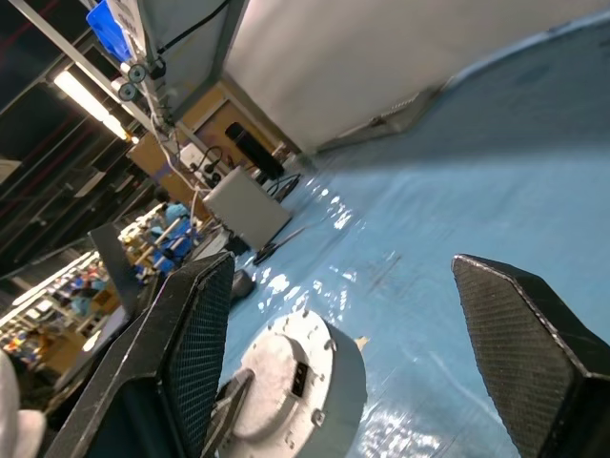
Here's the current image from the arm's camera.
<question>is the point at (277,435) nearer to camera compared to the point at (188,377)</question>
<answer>nope</answer>
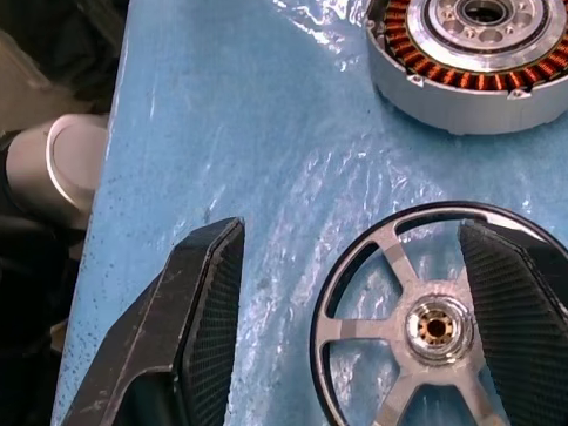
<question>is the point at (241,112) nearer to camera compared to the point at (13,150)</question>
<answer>yep</answer>
